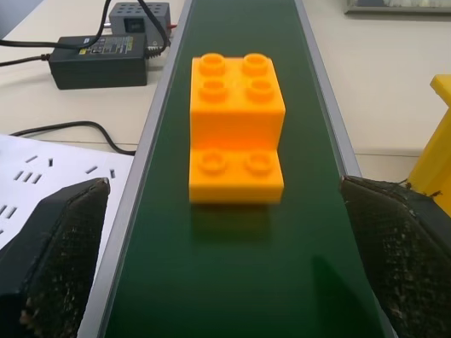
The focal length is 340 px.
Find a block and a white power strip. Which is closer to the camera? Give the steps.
Block: at (234, 126), depth ≈ 11.8 cm
White power strip: at (2, 200), depth ≈ 19.5 cm
Compare the depths: 11.8 < 19.5
Answer: block
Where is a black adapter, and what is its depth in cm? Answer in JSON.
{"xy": [100, 58], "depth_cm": 30.7}
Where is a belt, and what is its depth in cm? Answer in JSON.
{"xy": [250, 276], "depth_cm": 10.6}
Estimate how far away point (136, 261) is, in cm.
11.0
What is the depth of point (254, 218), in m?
0.123
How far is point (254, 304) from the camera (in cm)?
10.0
